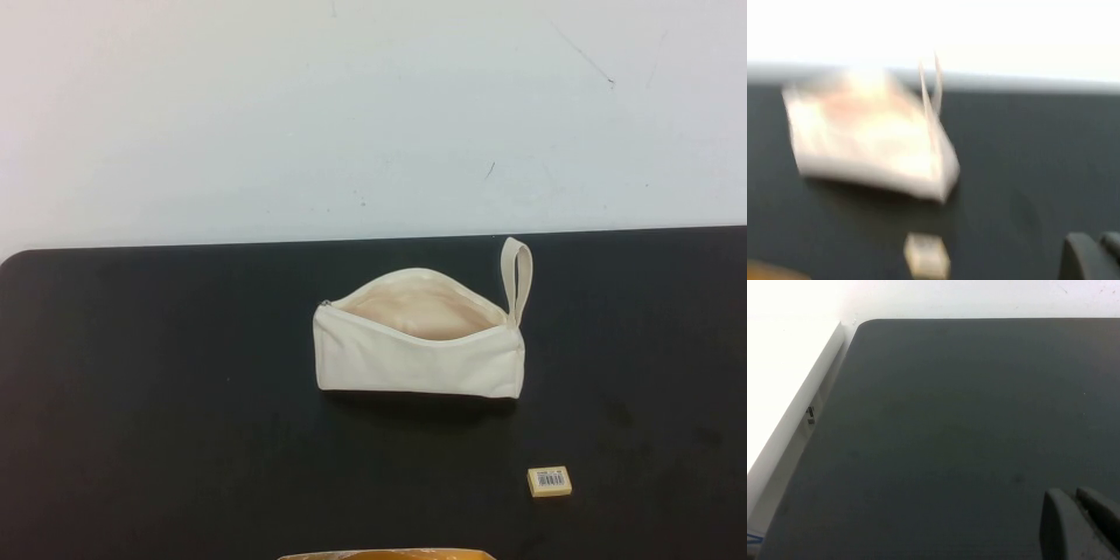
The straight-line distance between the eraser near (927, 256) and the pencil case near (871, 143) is 6 in.
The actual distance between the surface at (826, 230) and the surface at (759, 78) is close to 15 in.
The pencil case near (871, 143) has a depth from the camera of 21 in.
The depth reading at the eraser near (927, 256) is 18 in.
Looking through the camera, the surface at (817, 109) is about 22 in away.
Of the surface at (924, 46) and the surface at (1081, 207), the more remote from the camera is the surface at (924, 46).
